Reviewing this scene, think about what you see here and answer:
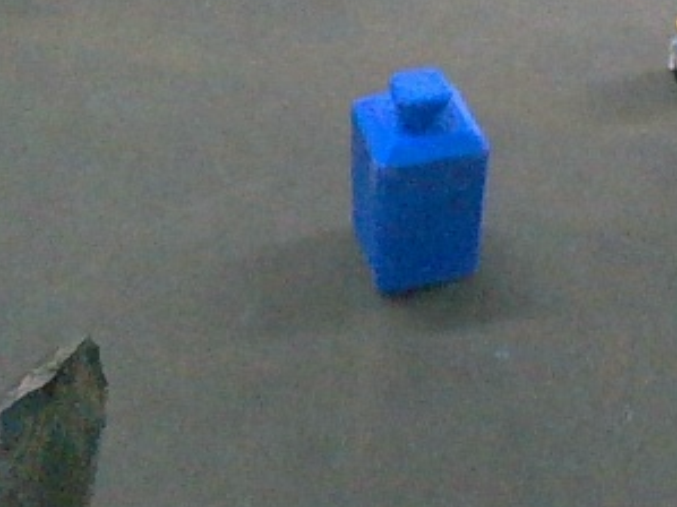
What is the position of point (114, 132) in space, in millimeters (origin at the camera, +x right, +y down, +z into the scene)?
(-118, -65, 488)

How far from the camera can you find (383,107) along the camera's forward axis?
0.366m

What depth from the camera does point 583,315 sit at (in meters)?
0.383

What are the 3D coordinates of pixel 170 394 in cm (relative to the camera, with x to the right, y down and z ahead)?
(-6.3, 5.3, 36.0)

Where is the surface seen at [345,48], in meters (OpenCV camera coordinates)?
(0.004, -0.124, 0.547)

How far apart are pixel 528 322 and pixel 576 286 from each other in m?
0.031

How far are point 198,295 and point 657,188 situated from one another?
0.741ft

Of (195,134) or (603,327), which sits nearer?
(603,327)

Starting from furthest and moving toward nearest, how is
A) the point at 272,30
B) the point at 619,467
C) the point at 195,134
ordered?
the point at 272,30 → the point at 195,134 → the point at 619,467

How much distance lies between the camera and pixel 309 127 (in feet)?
1.597

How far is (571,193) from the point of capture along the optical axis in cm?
44.0

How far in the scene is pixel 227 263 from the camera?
0.411 metres

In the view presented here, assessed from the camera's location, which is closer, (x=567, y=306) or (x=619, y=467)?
(x=619, y=467)

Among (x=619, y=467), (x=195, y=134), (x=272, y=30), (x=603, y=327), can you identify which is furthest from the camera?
(x=272, y=30)

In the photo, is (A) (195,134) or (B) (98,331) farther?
(A) (195,134)

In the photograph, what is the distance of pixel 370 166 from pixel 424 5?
0.265m

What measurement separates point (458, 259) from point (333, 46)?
212 millimetres

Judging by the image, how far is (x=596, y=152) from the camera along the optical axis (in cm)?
46.2

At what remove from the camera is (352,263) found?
0.409m

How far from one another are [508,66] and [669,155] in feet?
0.370

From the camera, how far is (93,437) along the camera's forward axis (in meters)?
0.102

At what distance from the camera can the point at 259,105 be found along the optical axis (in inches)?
19.83

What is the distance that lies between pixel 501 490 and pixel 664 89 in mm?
280
